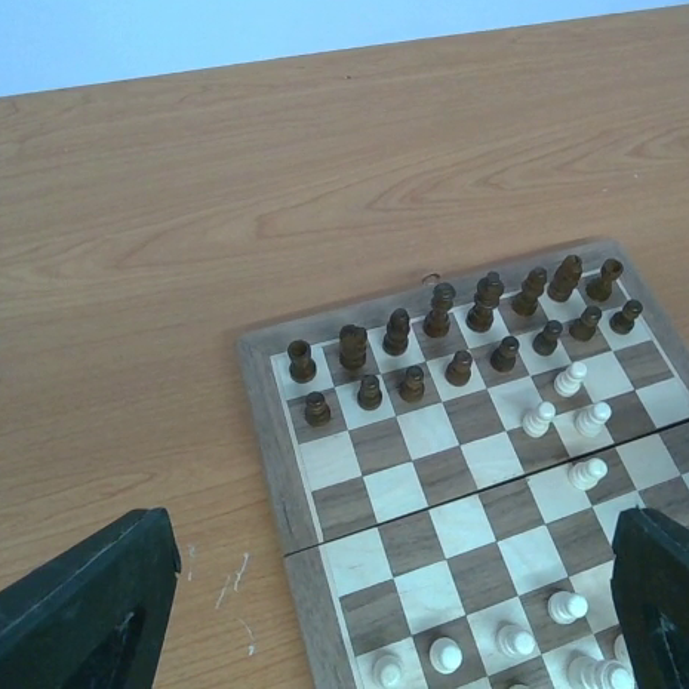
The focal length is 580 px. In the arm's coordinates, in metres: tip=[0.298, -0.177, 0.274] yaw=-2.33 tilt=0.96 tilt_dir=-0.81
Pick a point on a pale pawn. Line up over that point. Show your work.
Pale pawn: pixel (538, 418)
Spot straight below the gripper: (364, 629)
Gap right in the image ~ 0.098 m
Gap up in the image ~ 0.110 m
Image right, in the arm's axes = (cos(yaw), sin(yaw)) = (cos(-2.33), sin(-2.33)) = (-0.688, -0.725)
Image up, in the arm's axes = (-sin(yaw), cos(yaw)) = (0.725, -0.688)
Move = gap right * image right + gap up * image up = 0.098 * (-0.688, -0.725) + 0.110 * (0.725, -0.688) = (0.012, -0.147) m
New position = tip + move = (0.298, -0.177) + (0.012, -0.147) = (0.310, -0.324) m
Length of the move = sqrt(0.012**2 + (-0.147)**2) = 0.147 m
Already lined up (within 0.02 m)? 0.147 >= 0.02, so no
